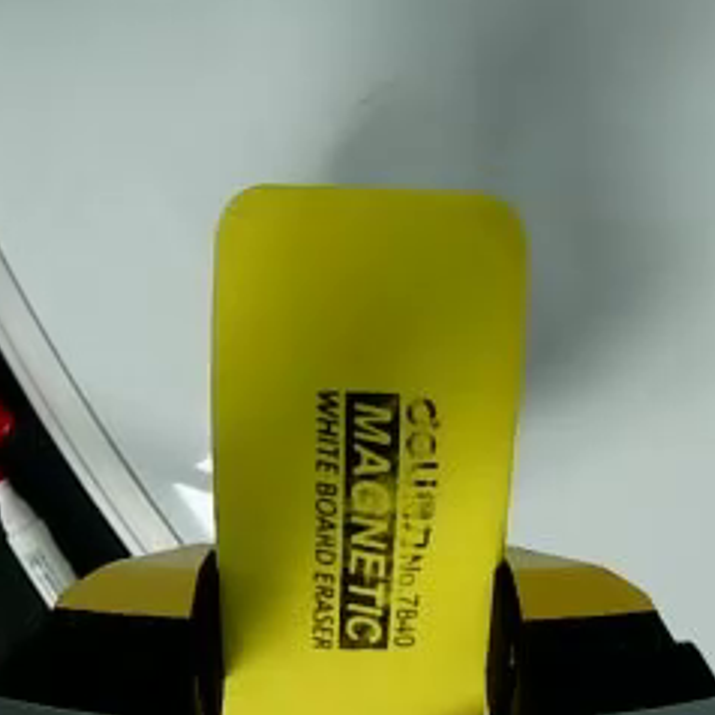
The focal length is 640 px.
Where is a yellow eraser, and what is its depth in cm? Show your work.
Position in the image: (371, 310)
Endpoints: (216, 478), (510, 485)
Size in the image = √((510 − 216)² + (485 − 478)²) = 294 px
True size ≈ 4.3 cm
Distance = focal length × true size / size in the image = 640 × 4.3 / 294 = 9.4 cm
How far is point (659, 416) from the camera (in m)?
0.172
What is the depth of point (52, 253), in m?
0.178
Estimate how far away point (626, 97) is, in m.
0.169
